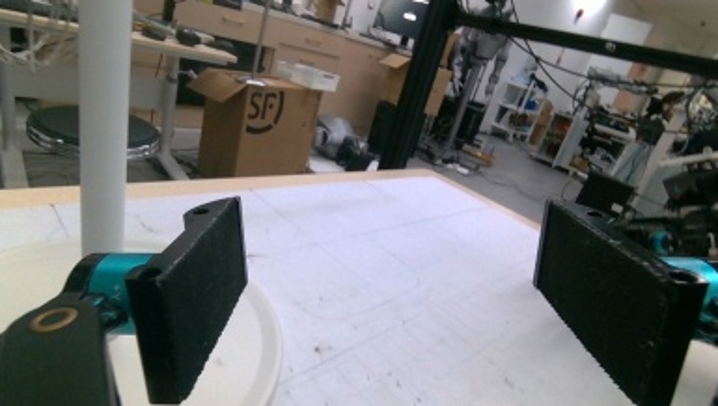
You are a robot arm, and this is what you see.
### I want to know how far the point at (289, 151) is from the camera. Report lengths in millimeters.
2120 millimeters

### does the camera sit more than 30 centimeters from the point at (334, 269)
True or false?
True

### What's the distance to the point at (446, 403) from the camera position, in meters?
0.268 meters

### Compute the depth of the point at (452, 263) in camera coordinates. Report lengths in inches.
18.1 inches

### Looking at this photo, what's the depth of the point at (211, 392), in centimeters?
21.4 centimeters

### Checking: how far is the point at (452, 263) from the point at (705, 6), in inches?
256.1 inches

